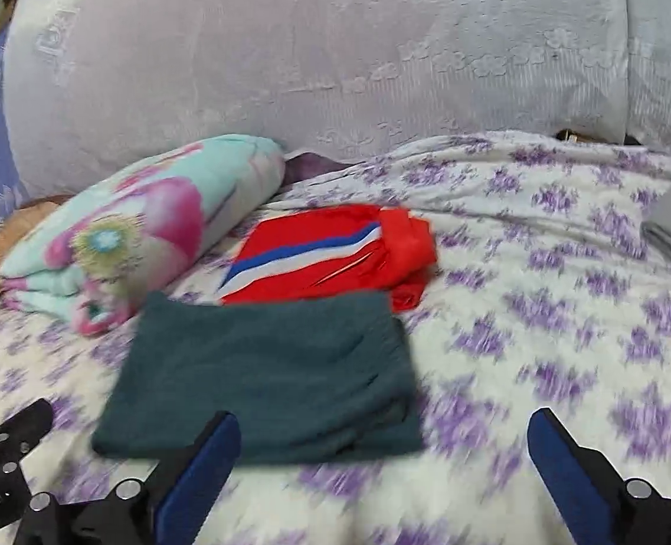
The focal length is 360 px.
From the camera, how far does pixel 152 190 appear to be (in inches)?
16.96

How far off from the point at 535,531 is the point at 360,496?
0.102m

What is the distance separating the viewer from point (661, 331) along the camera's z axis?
0.242 m

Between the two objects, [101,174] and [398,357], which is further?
[101,174]

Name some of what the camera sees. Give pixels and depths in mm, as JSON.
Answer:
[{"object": "pale curtain", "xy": [383, 28], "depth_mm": 489}]

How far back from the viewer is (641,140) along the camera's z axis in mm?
397

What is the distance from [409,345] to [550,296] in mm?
165

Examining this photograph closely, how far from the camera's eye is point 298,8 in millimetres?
506

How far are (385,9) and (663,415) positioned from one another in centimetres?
63.4

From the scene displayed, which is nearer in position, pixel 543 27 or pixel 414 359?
pixel 414 359

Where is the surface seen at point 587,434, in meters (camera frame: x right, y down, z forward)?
(0.166, 0.106, 0.182)

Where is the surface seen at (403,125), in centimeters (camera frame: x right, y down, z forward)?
(10.5, -24.3, 55.5)

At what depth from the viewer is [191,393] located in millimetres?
258

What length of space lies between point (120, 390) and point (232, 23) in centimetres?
61.7

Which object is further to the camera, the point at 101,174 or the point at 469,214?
the point at 101,174

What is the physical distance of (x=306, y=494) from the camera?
185 millimetres

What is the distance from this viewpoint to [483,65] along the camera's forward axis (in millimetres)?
445

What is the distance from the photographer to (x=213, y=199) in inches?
18.97
